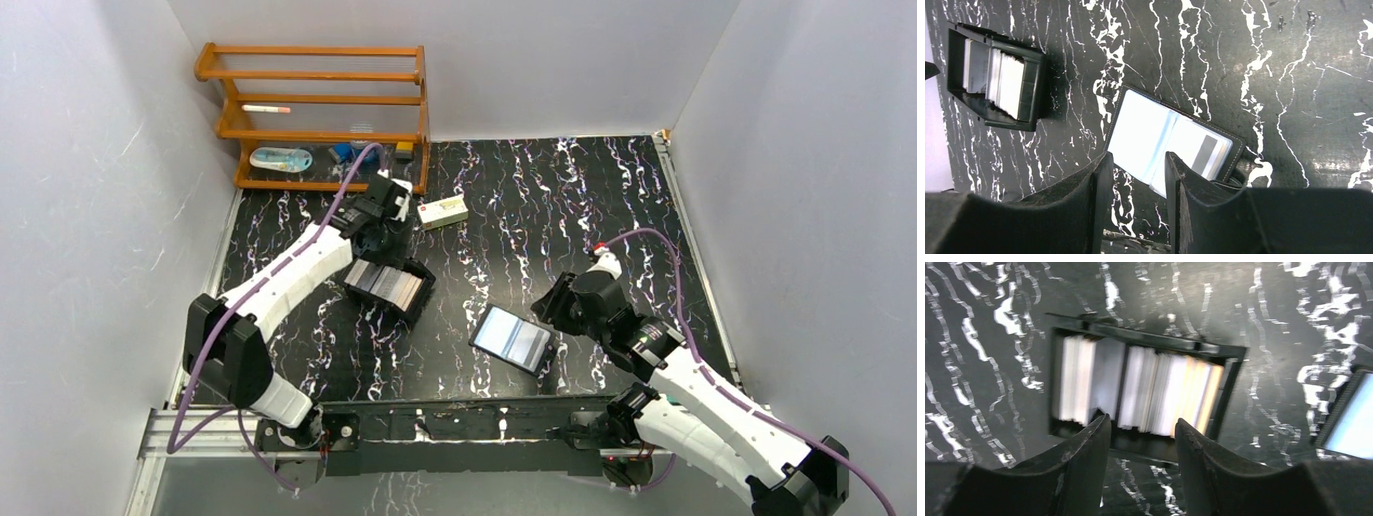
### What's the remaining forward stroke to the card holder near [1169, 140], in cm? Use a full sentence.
Projected onto the approach axis, the distance from the fingertips to the card holder near [1169, 140] comes to 7.1 centimeters.

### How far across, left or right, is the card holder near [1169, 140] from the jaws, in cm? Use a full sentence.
The horizontal offset in the image from the tool tip to the card holder near [1169, 140] is 3.0 centimeters to the right.

